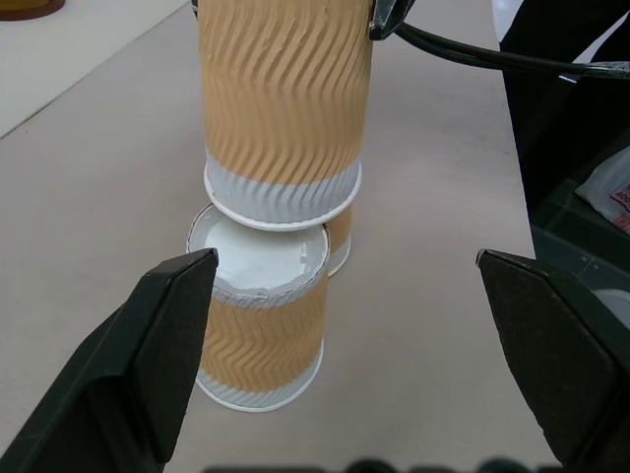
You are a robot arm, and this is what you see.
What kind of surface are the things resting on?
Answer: They are on a plain, light greyish tabletop.
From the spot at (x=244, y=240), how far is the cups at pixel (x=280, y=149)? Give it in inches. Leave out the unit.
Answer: 1.5
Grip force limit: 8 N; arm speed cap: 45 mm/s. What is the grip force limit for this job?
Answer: 8 N
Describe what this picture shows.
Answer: A view past two dark gripper fingers shows ribbed tan and white paper cups, with one held above another that is upside down and a further one partly hidden behind them.
